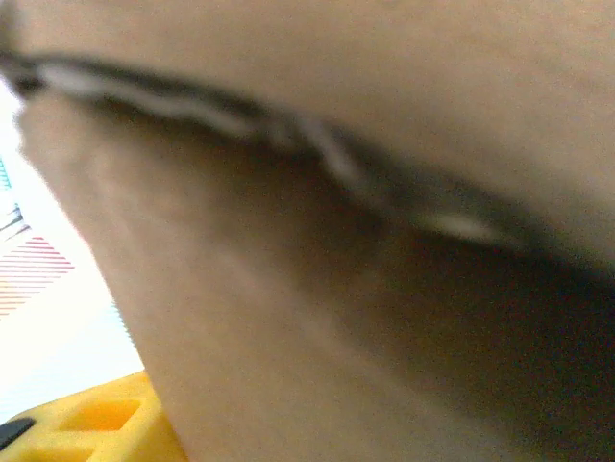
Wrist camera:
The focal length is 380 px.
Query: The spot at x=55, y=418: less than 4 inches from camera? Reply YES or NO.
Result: YES
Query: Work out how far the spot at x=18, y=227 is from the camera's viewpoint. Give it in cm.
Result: Roughly 63 centimeters
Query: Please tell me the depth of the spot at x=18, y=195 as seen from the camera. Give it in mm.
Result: Roughly 539 millimeters
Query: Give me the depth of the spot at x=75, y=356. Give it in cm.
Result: Roughly 59 centimeters
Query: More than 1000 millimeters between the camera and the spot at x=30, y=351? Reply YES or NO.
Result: NO
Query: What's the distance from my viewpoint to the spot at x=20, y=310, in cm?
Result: Roughly 59 centimeters
